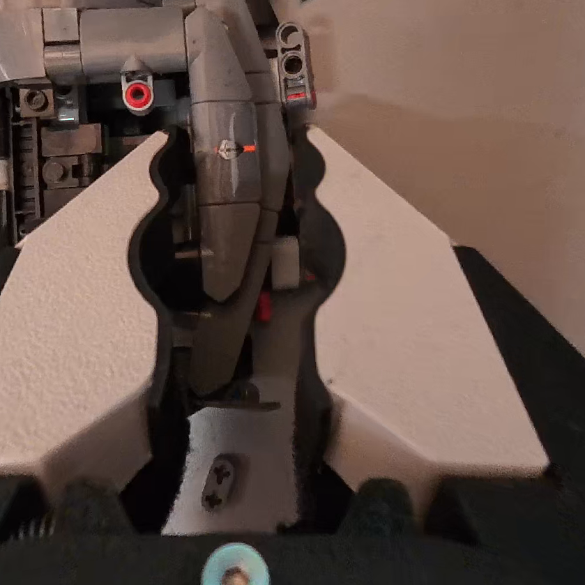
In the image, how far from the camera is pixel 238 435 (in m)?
0.178

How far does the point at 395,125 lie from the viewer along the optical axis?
0.553ft

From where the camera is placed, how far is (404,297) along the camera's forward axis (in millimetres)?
87

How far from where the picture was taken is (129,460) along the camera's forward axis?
0.074 metres

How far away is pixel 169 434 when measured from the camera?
0.174 m

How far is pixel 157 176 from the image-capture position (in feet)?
0.355

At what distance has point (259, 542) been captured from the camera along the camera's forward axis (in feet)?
0.187

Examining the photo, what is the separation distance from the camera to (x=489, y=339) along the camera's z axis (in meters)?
0.082

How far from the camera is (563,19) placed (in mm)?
166
